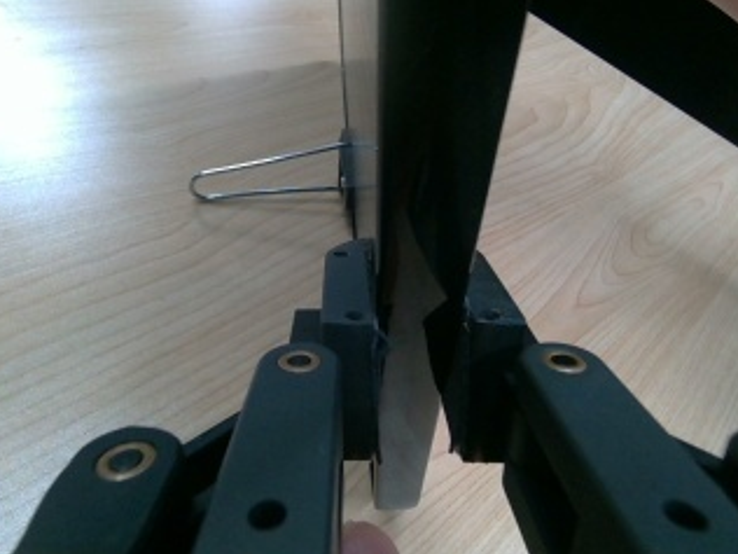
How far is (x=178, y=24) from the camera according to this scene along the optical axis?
0.313m

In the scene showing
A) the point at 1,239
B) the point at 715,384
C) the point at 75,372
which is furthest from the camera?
the point at 715,384

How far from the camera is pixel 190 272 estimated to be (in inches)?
7.67

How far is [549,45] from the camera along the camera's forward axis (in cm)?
50.6

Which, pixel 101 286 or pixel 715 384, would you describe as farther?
pixel 715 384

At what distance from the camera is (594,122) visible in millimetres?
412

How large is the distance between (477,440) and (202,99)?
24.6 centimetres

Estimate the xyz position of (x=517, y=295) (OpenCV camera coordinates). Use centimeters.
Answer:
(7.1, 0.9, 24.6)

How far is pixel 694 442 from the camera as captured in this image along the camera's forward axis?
0.725 ft

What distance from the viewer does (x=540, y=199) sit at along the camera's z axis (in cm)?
31.0

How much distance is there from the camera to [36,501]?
0.430ft

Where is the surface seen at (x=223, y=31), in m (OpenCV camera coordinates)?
(-0.095, -0.160, 0.325)

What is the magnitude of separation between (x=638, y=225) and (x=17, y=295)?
33.3 centimetres

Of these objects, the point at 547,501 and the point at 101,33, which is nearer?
the point at 547,501

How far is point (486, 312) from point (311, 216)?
164 mm

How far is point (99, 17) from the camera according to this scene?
0.290 meters

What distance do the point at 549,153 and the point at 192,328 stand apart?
0.909 ft
